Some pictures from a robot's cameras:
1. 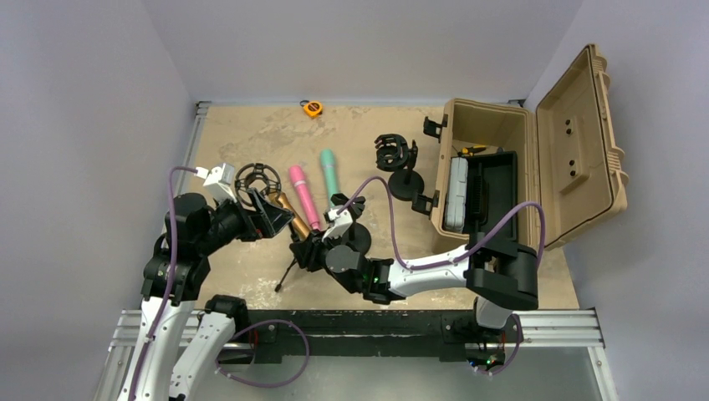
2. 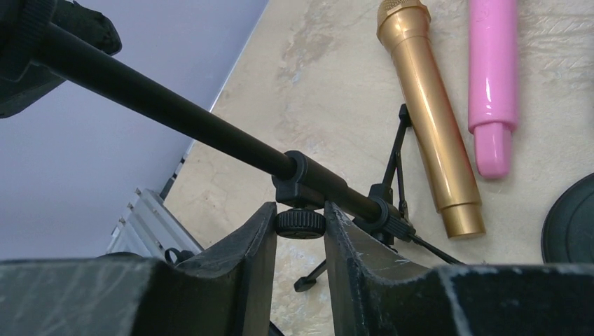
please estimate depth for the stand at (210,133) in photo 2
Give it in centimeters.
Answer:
about 11.7 cm
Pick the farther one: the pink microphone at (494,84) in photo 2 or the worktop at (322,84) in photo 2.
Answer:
the worktop
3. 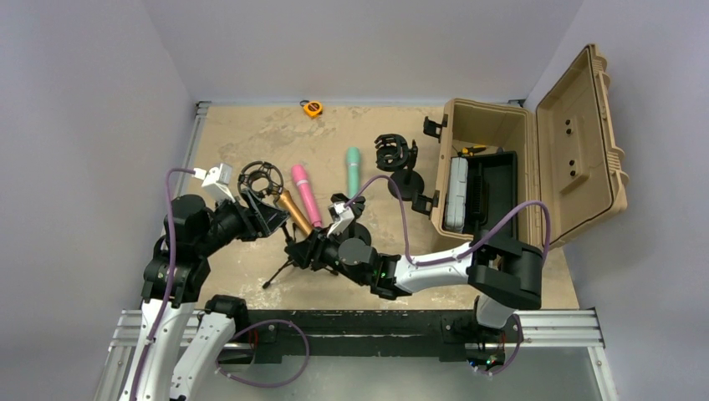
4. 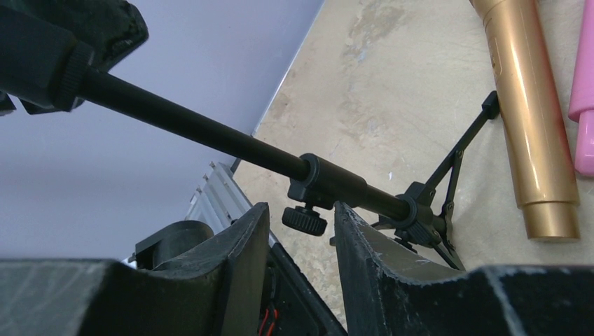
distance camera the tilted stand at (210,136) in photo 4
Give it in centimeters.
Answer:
about 11.7 cm
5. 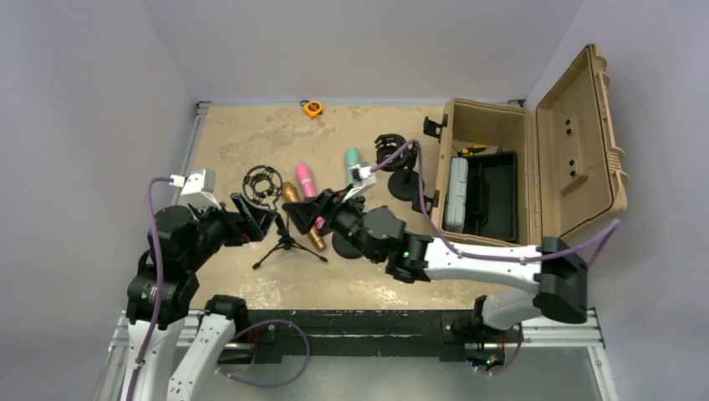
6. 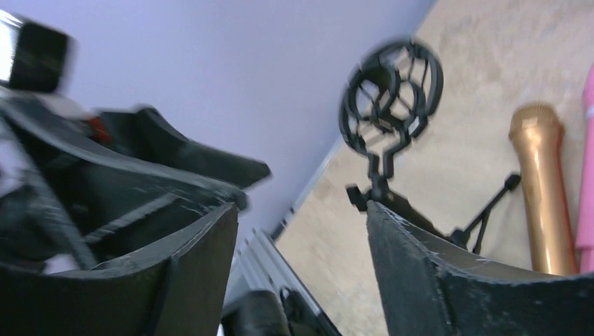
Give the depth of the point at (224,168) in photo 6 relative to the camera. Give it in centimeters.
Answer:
about 24.2 cm
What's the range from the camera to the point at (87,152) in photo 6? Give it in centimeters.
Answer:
about 14.2 cm
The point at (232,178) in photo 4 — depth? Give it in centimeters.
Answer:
about 53.8 cm
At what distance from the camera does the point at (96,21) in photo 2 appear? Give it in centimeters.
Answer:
about 11.2 cm
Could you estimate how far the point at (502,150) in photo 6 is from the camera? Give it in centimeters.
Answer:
about 37.4 cm
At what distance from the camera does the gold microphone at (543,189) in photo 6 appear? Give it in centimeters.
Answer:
about 29.7 cm
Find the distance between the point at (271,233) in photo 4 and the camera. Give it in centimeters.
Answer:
about 40.2 cm
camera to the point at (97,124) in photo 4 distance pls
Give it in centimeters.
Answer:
about 46.9 cm
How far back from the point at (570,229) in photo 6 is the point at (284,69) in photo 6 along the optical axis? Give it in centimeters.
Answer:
about 30.9 cm
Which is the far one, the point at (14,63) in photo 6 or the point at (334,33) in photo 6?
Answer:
the point at (334,33) in photo 6
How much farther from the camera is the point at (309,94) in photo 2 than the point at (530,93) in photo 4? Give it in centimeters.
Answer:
17.5 cm
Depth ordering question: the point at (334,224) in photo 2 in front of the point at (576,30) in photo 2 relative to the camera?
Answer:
yes
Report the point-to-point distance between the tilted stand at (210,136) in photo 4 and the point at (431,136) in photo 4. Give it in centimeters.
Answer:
about 22.1 cm
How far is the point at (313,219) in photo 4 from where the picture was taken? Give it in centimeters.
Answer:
about 14.5 cm
